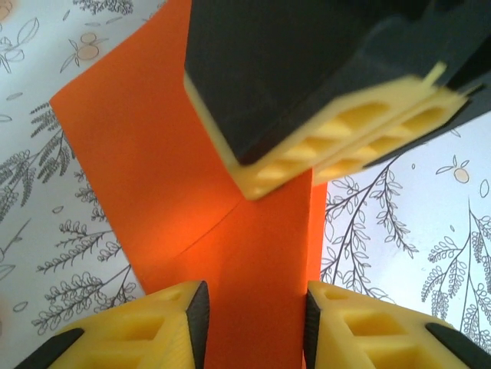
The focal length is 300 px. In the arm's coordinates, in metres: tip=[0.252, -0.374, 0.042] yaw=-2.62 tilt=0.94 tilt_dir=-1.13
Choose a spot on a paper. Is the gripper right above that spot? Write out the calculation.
Paper: at (153, 153)
Where the gripper would land: (253, 295)
Offset right in the image ≈ -0.041 m
Offset up in the image ≈ 0.058 m
Image right, in the arm's axes = (cos(yaw), sin(yaw)) = (cos(-2.62), sin(-2.62)) = (-0.867, -0.498)
Image up, in the arm's axes = (-sin(yaw), cos(yaw)) = (0.498, -0.867)
Move = offset right × image right + offset up × image up = -0.041 × (-0.867, -0.498) + 0.058 × (0.498, -0.867) = (0.064, -0.030) m
Target = tip + move = (0.252, -0.374) + (0.064, -0.030) = (0.316, -0.404) m
Distance to move = √(0.064² + (-0.030)²) = 0.071 m
Lined up (within 0.02 m)? 0.071 ≥ 0.02, so no
